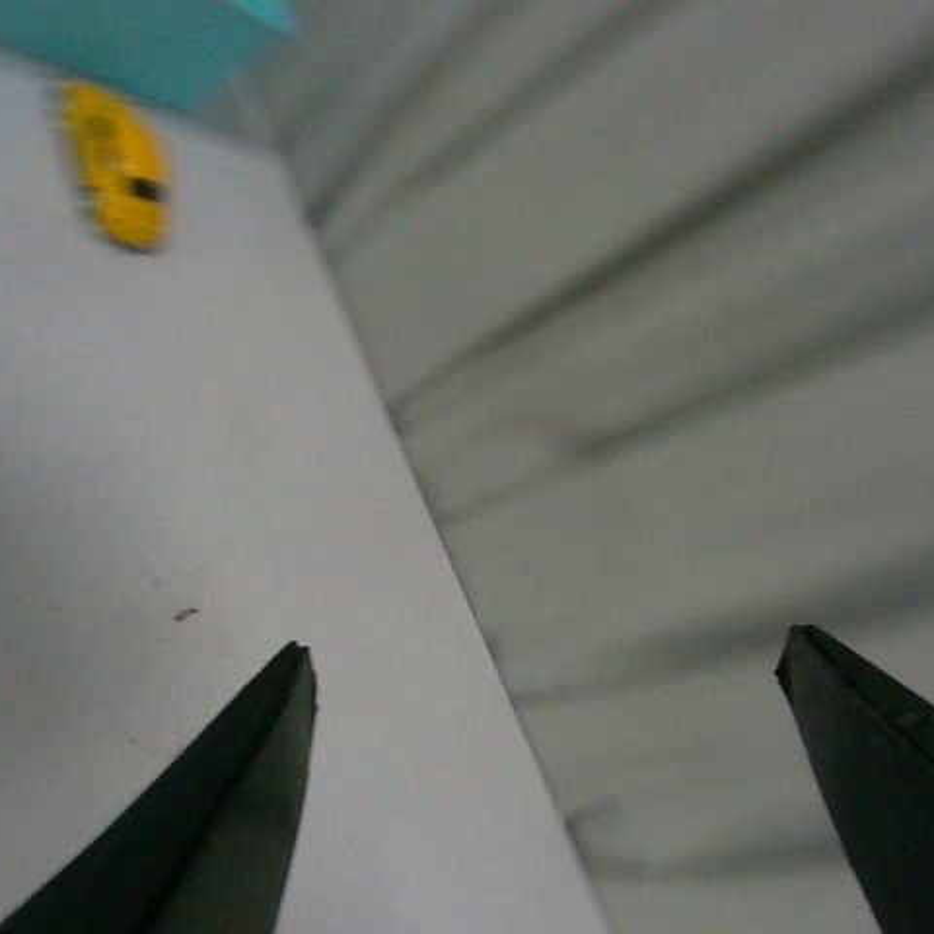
> How big is the toy at (117, 164) along its longest side?
A) 4.4cm B) 8.9cm
B) 8.9cm
> Looking at the toy at (117, 164), how wide is it?
A) 3.0cm B) 1.9cm C) 4.6cm D) 7.2cm
C) 4.6cm
